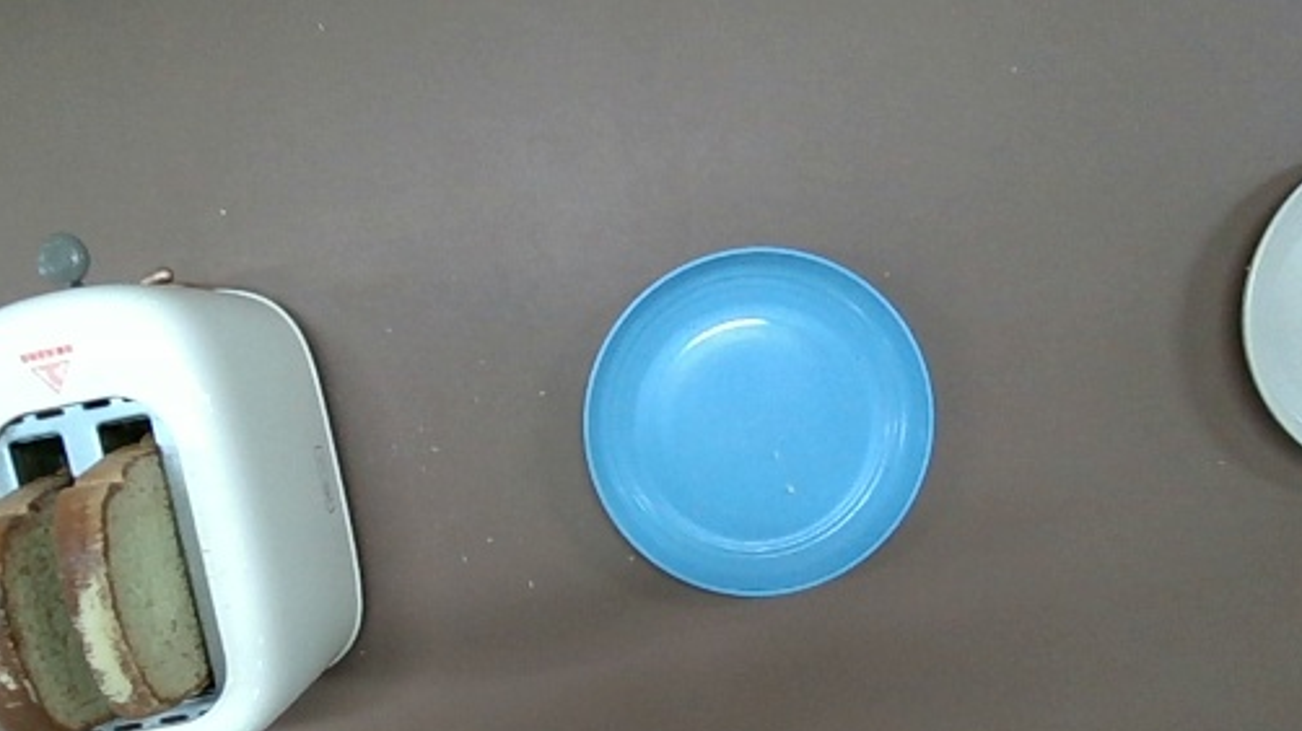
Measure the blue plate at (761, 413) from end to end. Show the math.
Real span: about 19.8 cm
Opposite edges: (634, 545), (881, 298)
Apparent span = sqrt((881 - 634)^2 + (545 - 298)^2) = 349 px
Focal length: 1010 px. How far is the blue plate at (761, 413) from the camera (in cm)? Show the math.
Depth = focal length * real span / apparent span = 1010 * 19.8 / 349 = 57.3 cm
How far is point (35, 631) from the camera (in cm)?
40.1
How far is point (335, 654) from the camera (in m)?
0.576
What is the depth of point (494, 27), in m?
0.573
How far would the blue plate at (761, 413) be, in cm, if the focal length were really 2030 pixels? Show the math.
Depth = focal length * real span / apparent span = 2030 * 19.8 / 349 = 115.2 cm
